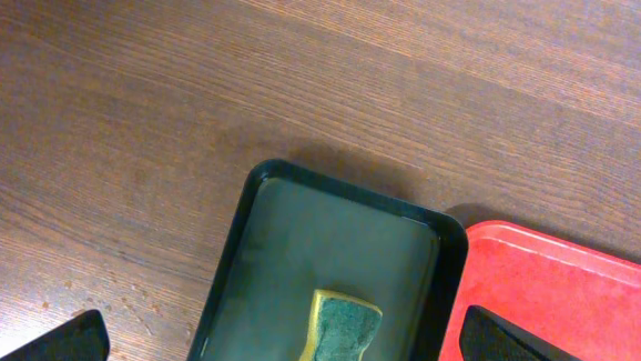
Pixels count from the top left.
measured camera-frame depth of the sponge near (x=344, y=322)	0.292 meters
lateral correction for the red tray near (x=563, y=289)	right
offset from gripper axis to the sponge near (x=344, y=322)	0.047 meters right / 0.145 meters down
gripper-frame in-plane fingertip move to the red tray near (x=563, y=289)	0.257 meters right / 0.147 meters down
